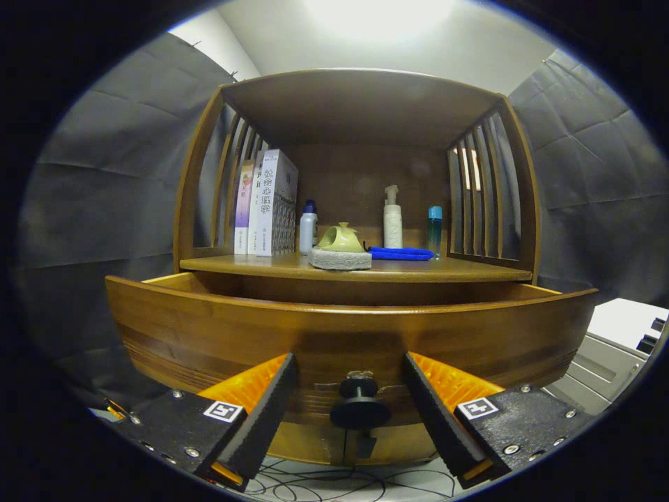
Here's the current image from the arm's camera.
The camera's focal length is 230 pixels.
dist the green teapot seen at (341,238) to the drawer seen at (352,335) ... 16 centimetres.
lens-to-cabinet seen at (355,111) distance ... 41 centimetres.
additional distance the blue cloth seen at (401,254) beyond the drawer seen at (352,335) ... 30 centimetres.
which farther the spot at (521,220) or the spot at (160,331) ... The spot at (521,220).
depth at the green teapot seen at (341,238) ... 28 centimetres.
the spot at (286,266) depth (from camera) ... 29 centimetres.
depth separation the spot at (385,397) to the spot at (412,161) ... 44 centimetres.
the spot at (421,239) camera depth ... 59 centimetres.
